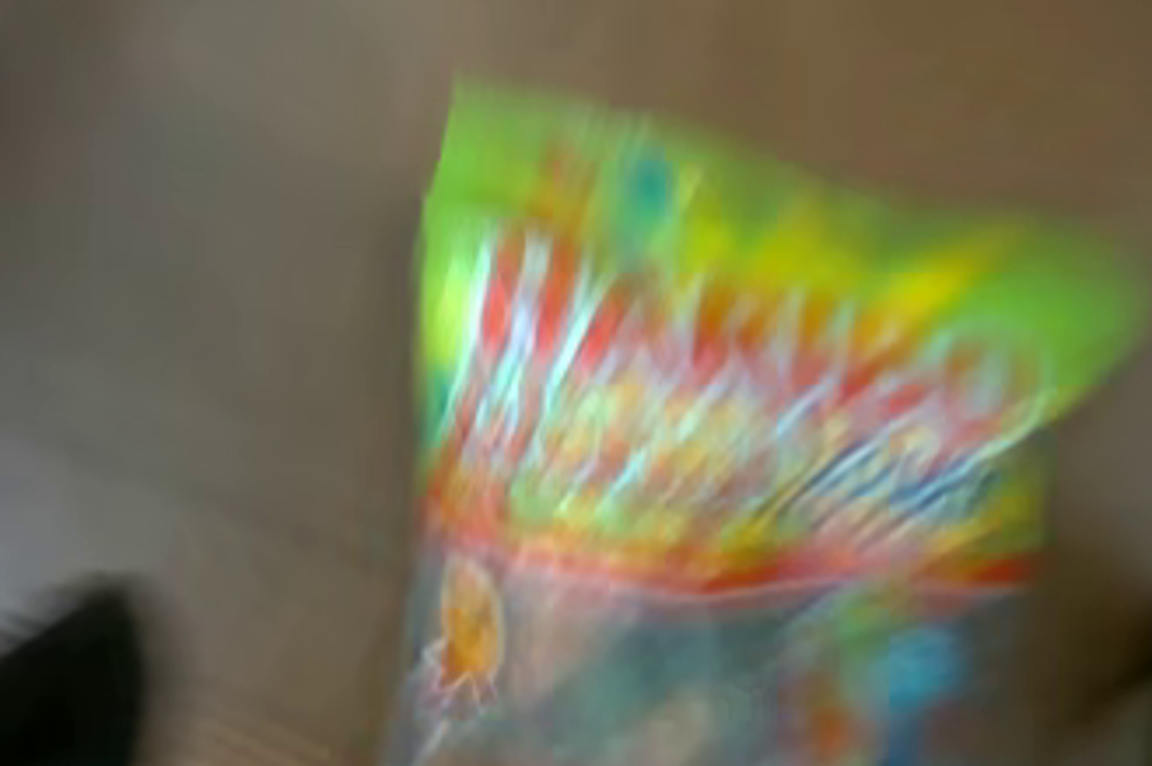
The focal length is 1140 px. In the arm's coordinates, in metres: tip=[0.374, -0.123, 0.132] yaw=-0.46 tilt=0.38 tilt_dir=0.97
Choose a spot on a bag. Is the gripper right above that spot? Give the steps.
Bag: at (747, 358)
Going straight down, the gripper lands at: (627, 355)
Offset right in the picture ≈ 0.023 m
Offset up in the picture ≈ -0.001 m
Picture right, in the arm's axes = (cos(yaw), sin(yaw)) = (cos(-0.46), sin(-0.46)) = (0.896, -0.444)
Picture up, in the arm's axes = (-sin(yaw), cos(yaw)) = (0.444, 0.896)
Move = offset right × picture right + offset up × picture up = 0.023 × (0.896, -0.444) + (-0.001) × (0.444, 0.896) = (0.020, -0.011) m
Target = tip + move = (0.374, -0.123) + (0.020, -0.011) = (0.394, -0.134) m
Length of the move = √(0.020² + (-0.011)²) = 0.023 m
Lined up (within 0.02 m)? 0.023 ≥ 0.02, so no
